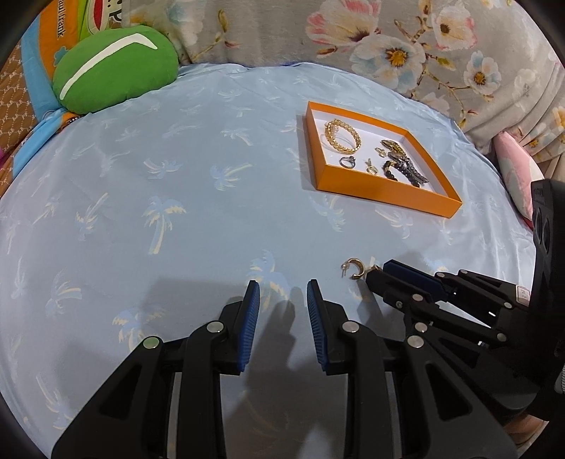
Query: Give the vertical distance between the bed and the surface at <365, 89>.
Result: 4.9 centimeters
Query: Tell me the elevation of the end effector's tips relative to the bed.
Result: 1.6 centimeters
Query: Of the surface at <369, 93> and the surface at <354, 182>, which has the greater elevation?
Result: the surface at <369, 93>
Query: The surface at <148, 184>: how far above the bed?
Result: 0.0 centimeters
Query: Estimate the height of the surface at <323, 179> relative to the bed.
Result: 1.5 centimeters
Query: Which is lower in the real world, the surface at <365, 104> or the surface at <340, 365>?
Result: the surface at <365, 104>
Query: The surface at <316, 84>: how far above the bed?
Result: 2.7 centimeters
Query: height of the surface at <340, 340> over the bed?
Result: 5.9 centimeters
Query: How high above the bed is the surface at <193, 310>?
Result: 0.0 centimeters
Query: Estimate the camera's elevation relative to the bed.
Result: 13.8 centimeters
